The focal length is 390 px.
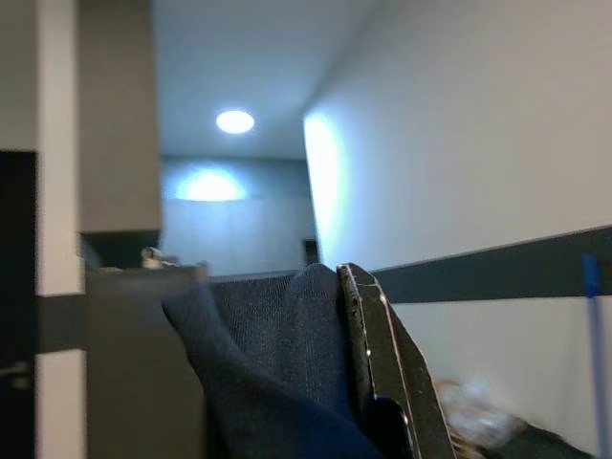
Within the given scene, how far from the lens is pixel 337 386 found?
0.239 ft

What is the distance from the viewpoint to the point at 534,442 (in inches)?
37.49

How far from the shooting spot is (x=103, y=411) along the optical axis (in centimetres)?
93.3

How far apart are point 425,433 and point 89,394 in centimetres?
109.4

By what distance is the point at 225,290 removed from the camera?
0.093m

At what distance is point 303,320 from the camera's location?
0.085 metres

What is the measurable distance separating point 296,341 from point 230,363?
15 millimetres

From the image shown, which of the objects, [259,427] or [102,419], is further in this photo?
[102,419]

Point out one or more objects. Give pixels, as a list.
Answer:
- round ceiling light (236, 120)

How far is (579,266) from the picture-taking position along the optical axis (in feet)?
2.921

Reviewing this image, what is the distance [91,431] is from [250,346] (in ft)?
3.558

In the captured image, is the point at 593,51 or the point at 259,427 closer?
the point at 259,427

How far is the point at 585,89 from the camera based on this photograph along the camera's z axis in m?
0.865

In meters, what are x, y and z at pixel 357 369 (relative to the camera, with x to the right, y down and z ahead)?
(0.009, 0.027, 0.073)

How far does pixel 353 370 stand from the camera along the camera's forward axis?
0.076 metres

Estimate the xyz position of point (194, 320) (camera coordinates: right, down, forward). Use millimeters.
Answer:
(-24, 20, 82)

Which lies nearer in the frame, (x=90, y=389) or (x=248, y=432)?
(x=248, y=432)
